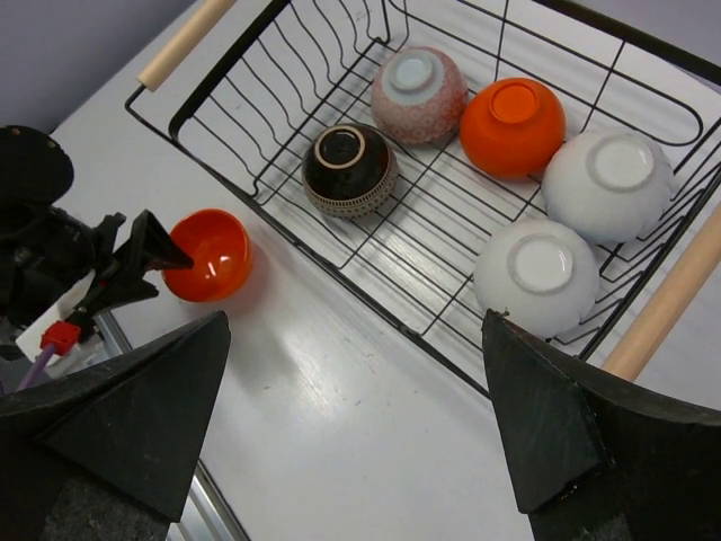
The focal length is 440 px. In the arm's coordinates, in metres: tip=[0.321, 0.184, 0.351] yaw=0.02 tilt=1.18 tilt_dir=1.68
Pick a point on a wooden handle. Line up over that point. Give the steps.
Wooden handle: at (700, 259)
Going straight down, the gripper lands at: (439, 376)
Error right in the image ≈ 0.173 m
Error up in the image ≈ 0.056 m
Image right, in the arm's axes = (cos(yaw), sin(yaw)) = (cos(0.02), sin(0.02)) = (1.000, 0.020)
Image up, in the arm's axes = (-sin(yaw), cos(yaw)) = (-0.020, 1.000)
Move = error right * image right + error up * image up = 0.173 * (1.000, 0.020) + 0.056 * (-0.020, 1.000) = (0.172, 0.059) m
New position = tip + move = (0.321, 0.184) + (0.172, 0.059) = (0.493, 0.243) m
Length of the move = sqrt(0.172^2 + 0.059^2) = 0.182 m
Already lined up (within 0.02 m)? 0.182 >= 0.02, so no
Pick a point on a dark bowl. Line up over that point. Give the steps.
Dark bowl: at (349, 163)
Going straight down, the gripper lands at: (439, 376)
Error right in the image ≈ -0.076 m
Error up in the image ≈ 0.210 m
Image right, in the arm's axes = (cos(yaw), sin(yaw)) = (cos(0.02), sin(0.02)) = (1.000, 0.020)
Image up, in the arm's axes = (-sin(yaw), cos(yaw)) = (-0.020, 1.000)
Move = error right * image right + error up * image up = -0.076 * (1.000, 0.020) + 0.210 * (-0.020, 1.000) = (-0.080, 0.208) m
New position = tip + move = (0.321, 0.184) + (-0.080, 0.208) = (0.241, 0.392) m
Length of the move = sqrt((-0.080)^2 + 0.208^2) = 0.223 m
Already lined up (within 0.02 m)? 0.223 >= 0.02, so no
